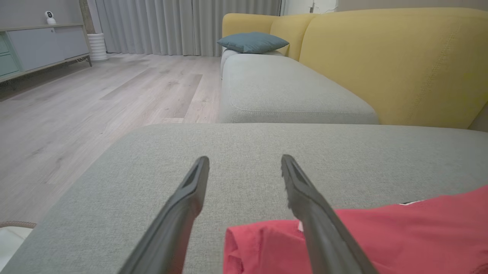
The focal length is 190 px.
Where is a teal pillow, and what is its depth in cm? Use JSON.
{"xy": [254, 42], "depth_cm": 152.5}
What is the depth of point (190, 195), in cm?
7.7
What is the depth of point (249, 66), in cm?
102.0
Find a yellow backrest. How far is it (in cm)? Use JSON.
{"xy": [404, 55], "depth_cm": 60.0}
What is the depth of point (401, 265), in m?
0.172
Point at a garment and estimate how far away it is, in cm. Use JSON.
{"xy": [422, 237], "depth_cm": 19.3}
